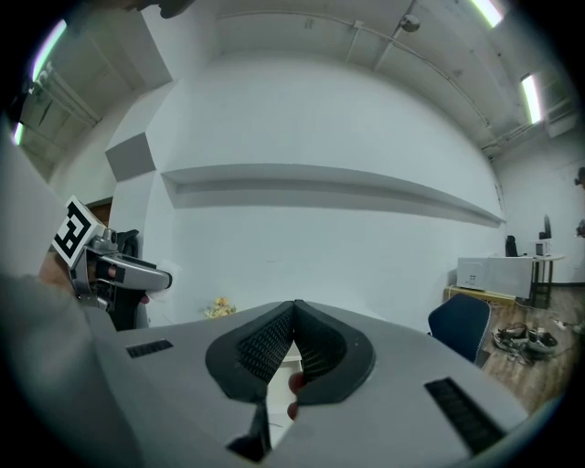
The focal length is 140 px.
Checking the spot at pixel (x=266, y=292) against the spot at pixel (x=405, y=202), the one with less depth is the spot at pixel (x=266, y=292).
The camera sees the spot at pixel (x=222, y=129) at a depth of 55.7 centimetres.
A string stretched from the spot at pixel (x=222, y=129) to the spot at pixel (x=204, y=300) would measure 88.5 centimetres.
